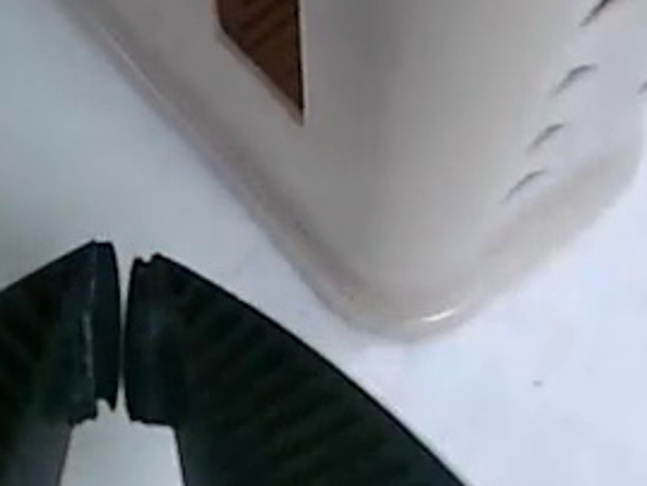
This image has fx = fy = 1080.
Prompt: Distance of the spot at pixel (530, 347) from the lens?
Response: 20.2 cm

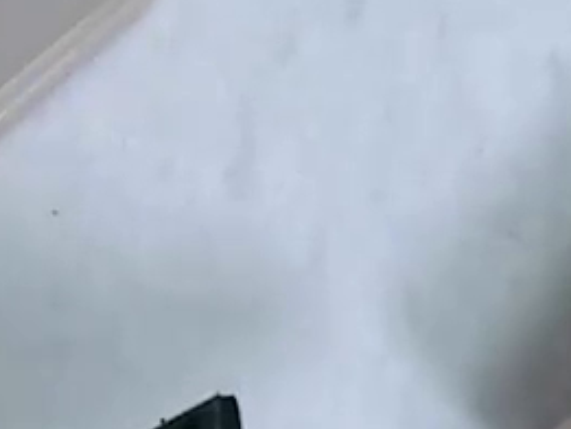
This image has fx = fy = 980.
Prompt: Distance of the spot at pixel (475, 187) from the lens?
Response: 18.7 cm

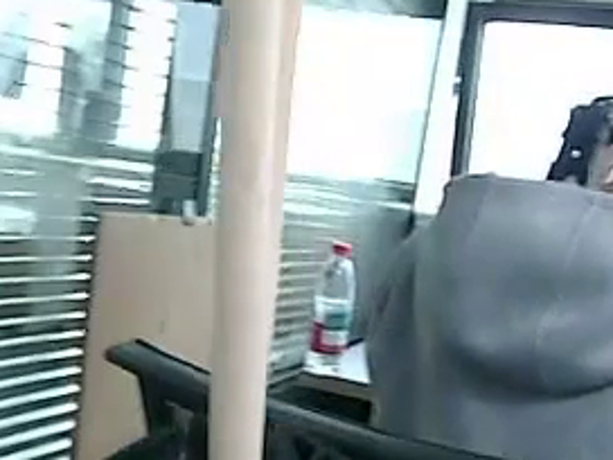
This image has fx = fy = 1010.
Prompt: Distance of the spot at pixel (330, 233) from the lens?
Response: 185.6 cm

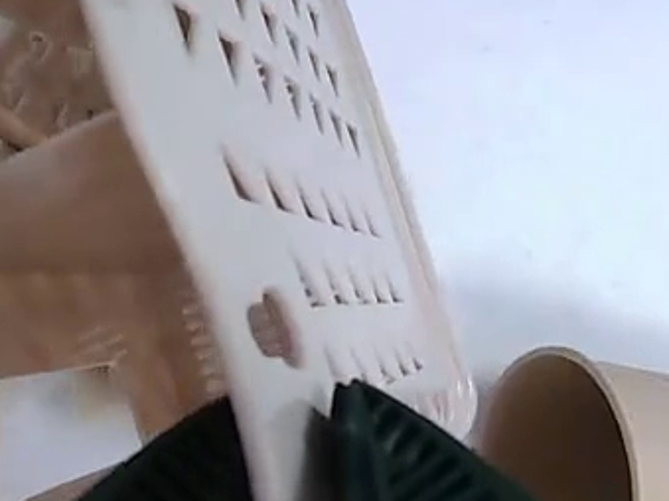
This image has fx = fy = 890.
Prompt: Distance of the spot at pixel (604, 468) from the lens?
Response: 27.3 cm

